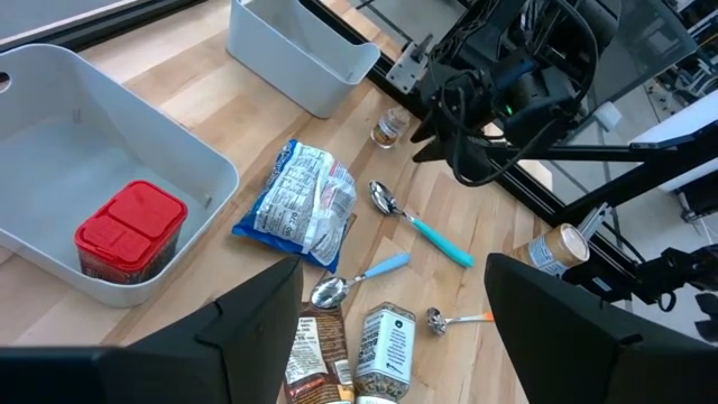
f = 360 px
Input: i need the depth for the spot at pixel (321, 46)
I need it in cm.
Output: 58.9 cm
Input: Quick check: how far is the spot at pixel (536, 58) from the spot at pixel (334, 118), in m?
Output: 0.286 m
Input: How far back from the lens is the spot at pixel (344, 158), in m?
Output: 0.520 m
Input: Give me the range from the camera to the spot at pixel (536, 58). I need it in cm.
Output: 38.1 cm
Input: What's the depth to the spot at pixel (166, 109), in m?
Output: 0.414 m
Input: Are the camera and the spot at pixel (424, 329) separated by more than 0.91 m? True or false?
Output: False
